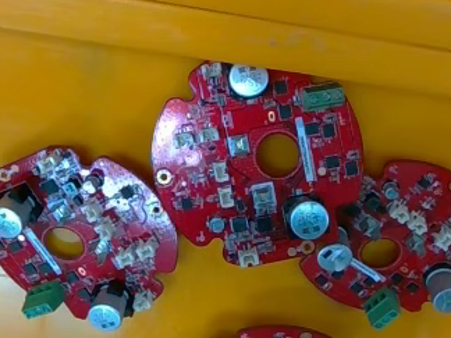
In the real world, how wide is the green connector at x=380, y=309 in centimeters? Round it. 2 centimeters
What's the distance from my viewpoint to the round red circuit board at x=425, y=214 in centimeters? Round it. 26 centimeters
